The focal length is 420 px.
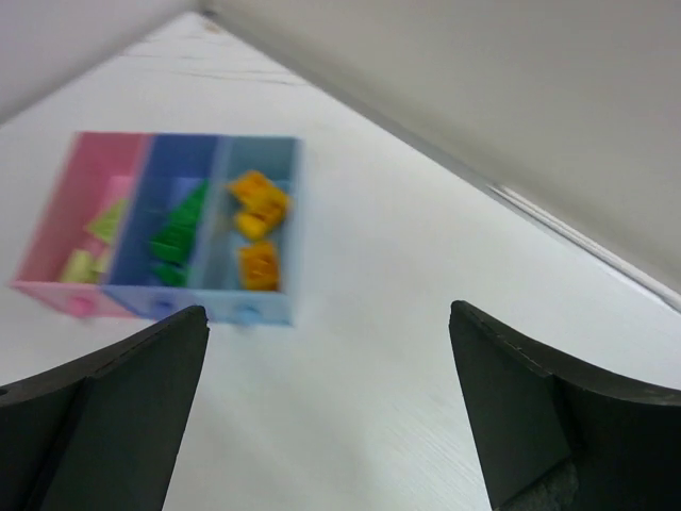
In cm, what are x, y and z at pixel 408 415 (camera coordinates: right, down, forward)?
(5.5, 13.2, 35.3)

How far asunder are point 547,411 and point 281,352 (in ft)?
1.048

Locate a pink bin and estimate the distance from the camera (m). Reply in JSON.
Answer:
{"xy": [80, 170], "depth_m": 0.407}

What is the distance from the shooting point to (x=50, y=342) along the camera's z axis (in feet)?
1.261

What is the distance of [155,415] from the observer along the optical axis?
108mm

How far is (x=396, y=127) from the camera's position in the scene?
0.505 metres

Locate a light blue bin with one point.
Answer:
(292, 213)

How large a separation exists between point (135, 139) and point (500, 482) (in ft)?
1.408

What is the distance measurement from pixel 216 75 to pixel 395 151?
26.1 centimetres

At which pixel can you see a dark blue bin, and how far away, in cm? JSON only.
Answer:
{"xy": [176, 160], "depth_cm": 43.7}

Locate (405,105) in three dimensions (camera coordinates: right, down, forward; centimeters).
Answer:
(7.6, -18.2, 50.1)

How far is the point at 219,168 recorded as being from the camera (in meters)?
0.383

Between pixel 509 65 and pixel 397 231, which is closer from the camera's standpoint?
pixel 509 65

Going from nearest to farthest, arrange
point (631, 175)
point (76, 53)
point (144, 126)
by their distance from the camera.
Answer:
1. point (631, 175)
2. point (144, 126)
3. point (76, 53)

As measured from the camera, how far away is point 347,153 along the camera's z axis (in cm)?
48.3

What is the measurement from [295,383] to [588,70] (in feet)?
1.151

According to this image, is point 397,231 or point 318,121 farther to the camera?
point 318,121

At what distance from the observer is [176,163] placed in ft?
1.444

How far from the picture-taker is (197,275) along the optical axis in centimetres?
33.6

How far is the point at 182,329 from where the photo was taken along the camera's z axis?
12.7 cm
